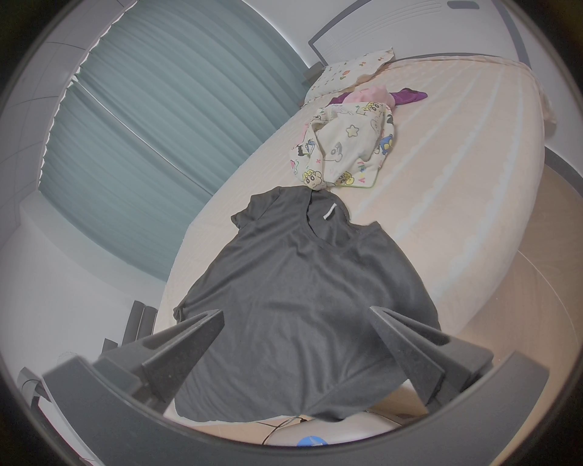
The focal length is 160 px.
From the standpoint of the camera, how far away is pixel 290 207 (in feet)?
1.087

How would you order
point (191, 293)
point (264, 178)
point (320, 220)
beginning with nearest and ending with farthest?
point (320, 220) < point (191, 293) < point (264, 178)

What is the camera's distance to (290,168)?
18.62 inches

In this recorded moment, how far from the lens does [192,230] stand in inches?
43.63

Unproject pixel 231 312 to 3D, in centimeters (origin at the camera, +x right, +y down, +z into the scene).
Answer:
(-11.5, 15.2, 27.5)

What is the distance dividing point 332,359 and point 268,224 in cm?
28.8

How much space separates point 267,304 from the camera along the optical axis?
23.2 cm

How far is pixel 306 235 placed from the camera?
258mm

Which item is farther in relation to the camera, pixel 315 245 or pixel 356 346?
pixel 315 245

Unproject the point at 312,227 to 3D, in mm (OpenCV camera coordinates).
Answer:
(37, -10, 267)

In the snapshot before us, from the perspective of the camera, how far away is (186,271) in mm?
633

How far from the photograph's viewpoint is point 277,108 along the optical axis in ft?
4.383

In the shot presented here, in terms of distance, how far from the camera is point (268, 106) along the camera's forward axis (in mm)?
1297

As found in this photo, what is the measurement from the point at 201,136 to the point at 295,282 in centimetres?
168.2

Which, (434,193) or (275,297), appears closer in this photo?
(434,193)

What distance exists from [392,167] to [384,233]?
0.140m

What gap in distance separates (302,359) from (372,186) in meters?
0.266

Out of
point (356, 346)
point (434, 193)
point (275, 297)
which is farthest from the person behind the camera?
point (275, 297)

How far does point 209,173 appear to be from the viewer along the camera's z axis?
1466 mm

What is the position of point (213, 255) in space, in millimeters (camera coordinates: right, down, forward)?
(-265, 74, 500)

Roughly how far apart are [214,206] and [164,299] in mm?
659

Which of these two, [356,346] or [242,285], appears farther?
[242,285]

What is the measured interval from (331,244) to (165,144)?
1812 millimetres
